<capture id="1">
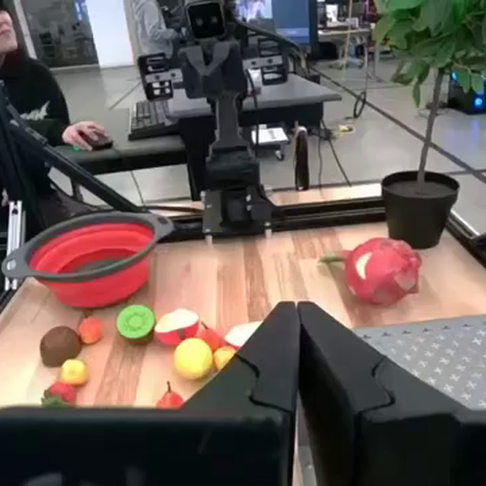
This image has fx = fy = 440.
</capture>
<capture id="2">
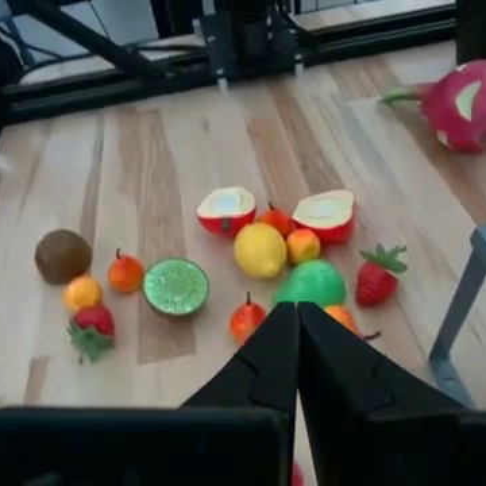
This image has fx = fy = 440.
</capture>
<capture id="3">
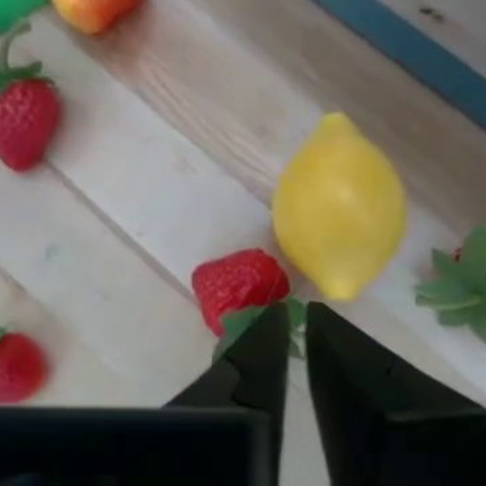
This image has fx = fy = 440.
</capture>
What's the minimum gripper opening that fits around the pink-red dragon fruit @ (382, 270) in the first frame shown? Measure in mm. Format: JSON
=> {"value_mm": 95}
